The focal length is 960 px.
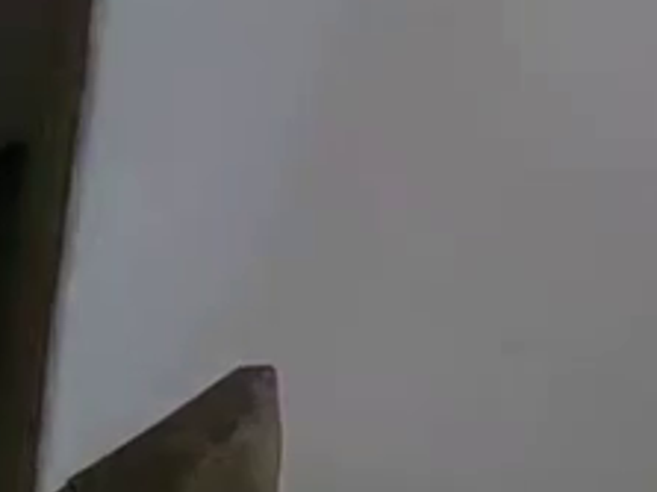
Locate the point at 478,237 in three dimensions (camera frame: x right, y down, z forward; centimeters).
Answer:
(4.1, -0.2, 25.8)

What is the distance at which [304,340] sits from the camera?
0.281 meters

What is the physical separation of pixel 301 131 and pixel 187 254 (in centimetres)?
5.5

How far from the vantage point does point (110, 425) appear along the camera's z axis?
0.312 m

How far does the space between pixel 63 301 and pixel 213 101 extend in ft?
0.282

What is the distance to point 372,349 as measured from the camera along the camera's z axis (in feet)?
0.886

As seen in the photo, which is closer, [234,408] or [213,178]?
[234,408]

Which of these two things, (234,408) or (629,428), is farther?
(629,428)

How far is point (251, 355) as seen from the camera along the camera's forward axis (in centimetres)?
29.0

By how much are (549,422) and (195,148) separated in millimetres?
141

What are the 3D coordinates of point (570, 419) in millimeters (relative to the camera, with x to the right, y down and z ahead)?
(62, 44, 241)

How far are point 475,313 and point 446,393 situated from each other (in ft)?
0.075

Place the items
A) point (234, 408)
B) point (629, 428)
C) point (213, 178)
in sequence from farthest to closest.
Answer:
point (213, 178), point (629, 428), point (234, 408)

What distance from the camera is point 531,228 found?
25.2cm

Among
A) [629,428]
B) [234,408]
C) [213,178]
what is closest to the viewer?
[234,408]

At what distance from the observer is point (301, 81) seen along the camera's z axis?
0.292 metres

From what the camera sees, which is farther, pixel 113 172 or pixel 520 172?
pixel 113 172

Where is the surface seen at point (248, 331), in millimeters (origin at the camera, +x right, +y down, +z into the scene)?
(-23, 26, 291)

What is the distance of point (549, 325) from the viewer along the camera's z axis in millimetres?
246

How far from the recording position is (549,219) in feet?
0.819

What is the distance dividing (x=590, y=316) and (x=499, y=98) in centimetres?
6.4

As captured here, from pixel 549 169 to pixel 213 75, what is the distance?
11.6 centimetres

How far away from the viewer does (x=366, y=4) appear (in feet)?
0.932
